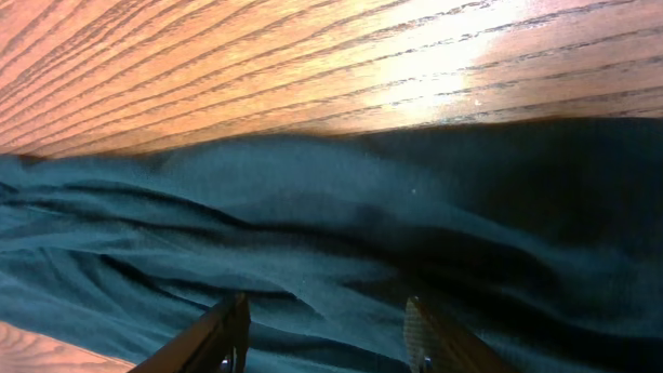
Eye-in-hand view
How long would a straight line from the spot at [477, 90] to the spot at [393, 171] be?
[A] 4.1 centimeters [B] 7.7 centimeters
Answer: A
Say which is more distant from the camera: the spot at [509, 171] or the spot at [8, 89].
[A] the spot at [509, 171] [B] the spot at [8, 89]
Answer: B
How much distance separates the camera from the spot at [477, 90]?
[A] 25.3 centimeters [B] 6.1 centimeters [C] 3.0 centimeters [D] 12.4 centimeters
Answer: D
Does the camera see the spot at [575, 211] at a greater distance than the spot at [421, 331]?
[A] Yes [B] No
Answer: A
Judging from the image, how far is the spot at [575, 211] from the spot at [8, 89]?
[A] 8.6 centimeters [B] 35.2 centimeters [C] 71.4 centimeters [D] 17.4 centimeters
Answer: B
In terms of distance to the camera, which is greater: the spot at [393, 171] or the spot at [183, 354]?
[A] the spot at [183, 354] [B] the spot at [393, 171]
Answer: B
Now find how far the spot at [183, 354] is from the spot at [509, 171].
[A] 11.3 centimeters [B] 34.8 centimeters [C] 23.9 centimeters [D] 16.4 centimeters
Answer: A
